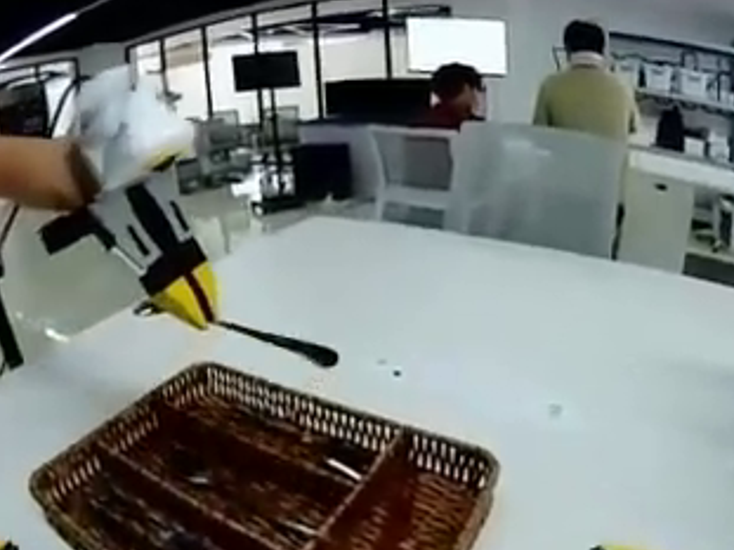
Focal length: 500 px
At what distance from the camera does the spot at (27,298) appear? Approx. 9.3 ft
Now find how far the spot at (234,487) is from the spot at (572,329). Approx. 1.8 ft
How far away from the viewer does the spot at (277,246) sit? Approx. 3.5 ft
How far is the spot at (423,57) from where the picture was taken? Approx. 9.9 ft
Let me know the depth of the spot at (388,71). Approx. 18.0 ft
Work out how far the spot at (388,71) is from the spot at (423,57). Approx. 8.8 ft
